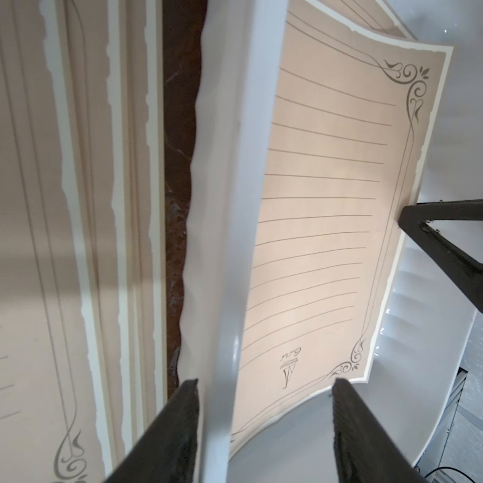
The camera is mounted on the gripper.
For alignment with the paper @ (360, 81), would you move the gripper left or right?

right

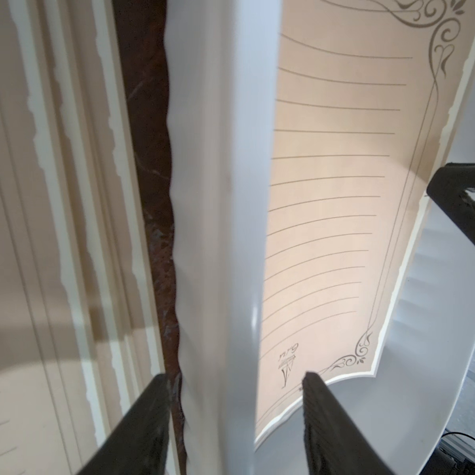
For alignment with the paper @ (377, 61), would you move the gripper left or right?

right

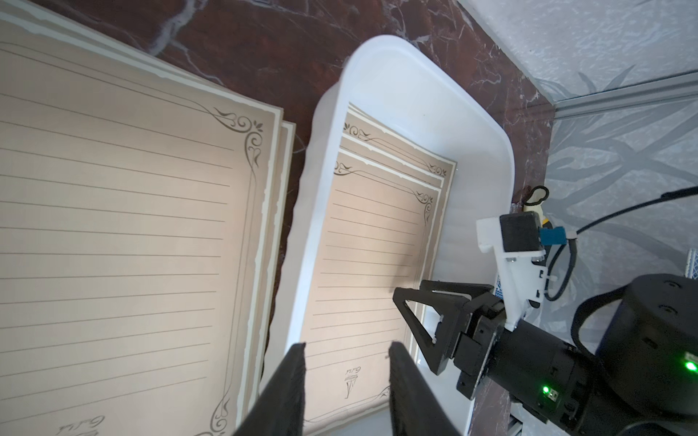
For alignment with the paper @ (141, 189), would you move the gripper left or right?

left

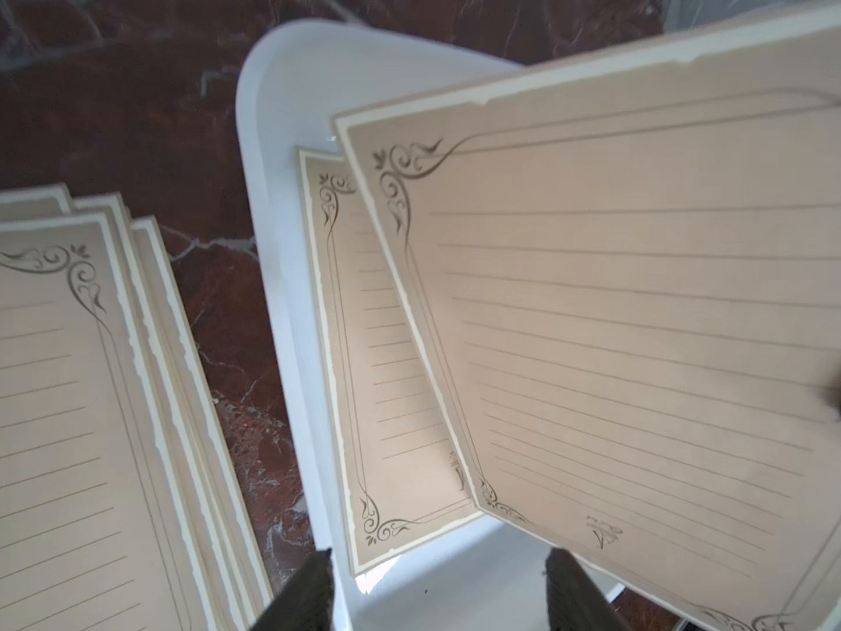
For alignment with the paper @ (669, 239), would you move the gripper left or right?

right

